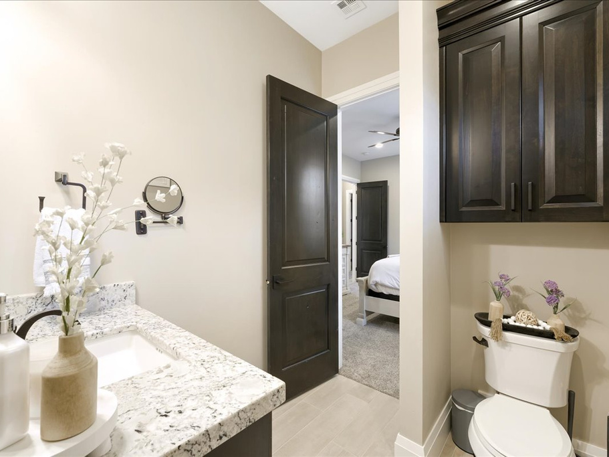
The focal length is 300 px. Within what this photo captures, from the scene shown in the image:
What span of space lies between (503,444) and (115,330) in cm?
165

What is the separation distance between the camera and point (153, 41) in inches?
63.8

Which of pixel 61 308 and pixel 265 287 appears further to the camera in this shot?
pixel 265 287

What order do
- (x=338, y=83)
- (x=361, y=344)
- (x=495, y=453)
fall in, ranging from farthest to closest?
(x=361, y=344) > (x=338, y=83) > (x=495, y=453)

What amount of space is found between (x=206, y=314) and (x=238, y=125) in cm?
126

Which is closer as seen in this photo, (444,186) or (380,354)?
(444,186)

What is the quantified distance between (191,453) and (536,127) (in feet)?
6.33

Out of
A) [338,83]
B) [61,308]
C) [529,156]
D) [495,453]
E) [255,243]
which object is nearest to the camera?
[61,308]

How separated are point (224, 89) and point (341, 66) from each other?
1.19 meters

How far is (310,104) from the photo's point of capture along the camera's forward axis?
2364 mm

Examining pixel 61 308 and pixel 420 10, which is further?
pixel 420 10

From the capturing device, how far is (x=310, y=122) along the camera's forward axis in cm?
239

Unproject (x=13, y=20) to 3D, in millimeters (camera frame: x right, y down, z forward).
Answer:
(-1199, -854, 1204)

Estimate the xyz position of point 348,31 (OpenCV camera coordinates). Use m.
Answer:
(0.36, -1.63, 2.45)

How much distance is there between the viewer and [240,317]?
2.04 m

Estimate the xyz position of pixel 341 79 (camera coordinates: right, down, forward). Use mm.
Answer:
(324, -1296, 2594)

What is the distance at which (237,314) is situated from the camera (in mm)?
2014

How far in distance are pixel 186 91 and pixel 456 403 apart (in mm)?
2499

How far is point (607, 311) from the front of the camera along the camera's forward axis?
1591mm

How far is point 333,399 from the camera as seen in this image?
89.6 inches

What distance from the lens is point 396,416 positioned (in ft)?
6.78

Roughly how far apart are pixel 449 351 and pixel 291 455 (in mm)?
1228

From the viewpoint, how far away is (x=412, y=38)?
1.61m
